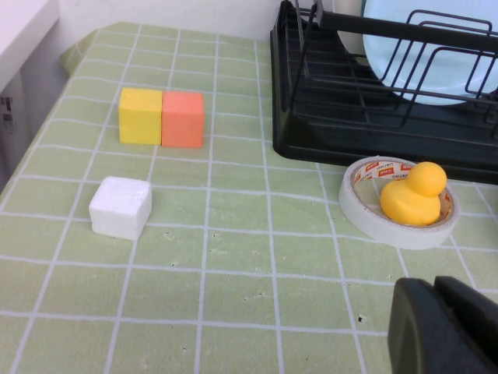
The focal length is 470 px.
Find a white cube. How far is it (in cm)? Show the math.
Location: (120, 206)
Endpoints: (114, 237), (125, 178)
Size in the image = √((125 − 114)² + (237 − 178)²) = 60 px
True size ≈ 4.5 cm
Depth = focal length × true size ÷ size in the image = 470 × 4.5 ÷ 60 = 35.2 cm
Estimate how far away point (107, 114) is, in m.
0.47
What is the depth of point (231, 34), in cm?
66.8
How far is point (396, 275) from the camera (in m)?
0.36
